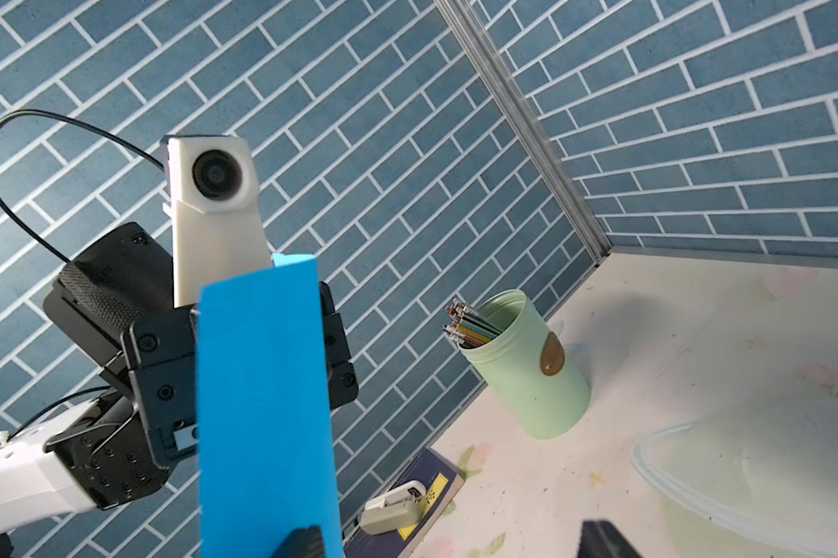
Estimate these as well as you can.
Q: Sweeping your gaze down the frame from its upper edge, which would you notice first, the dark notebook @ <378, 554> or the green pencil cup @ <526, 367>?
A: The green pencil cup.
Q: In pixel coordinates with the origin at the top-left and y increasing downward, which has the larger y value: the green pencil cup @ <526, 367> or the dark notebook @ <378, 554>?
A: The dark notebook.
